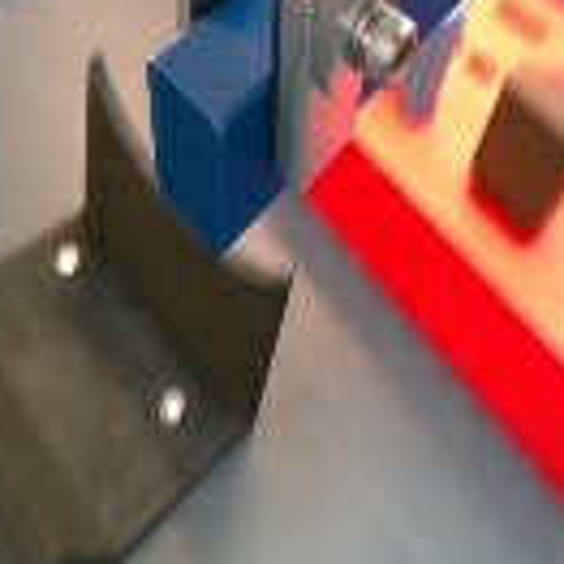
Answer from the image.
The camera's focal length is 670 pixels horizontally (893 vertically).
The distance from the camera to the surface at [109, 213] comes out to 31.5 centimetres.
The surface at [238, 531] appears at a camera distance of 27.5 centimetres.
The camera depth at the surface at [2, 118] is 36.2 centimetres.
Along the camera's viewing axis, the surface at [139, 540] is 26.2 centimetres out.
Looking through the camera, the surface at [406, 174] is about 33.7 centimetres away.
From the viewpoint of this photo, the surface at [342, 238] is 37.5 centimetres away.
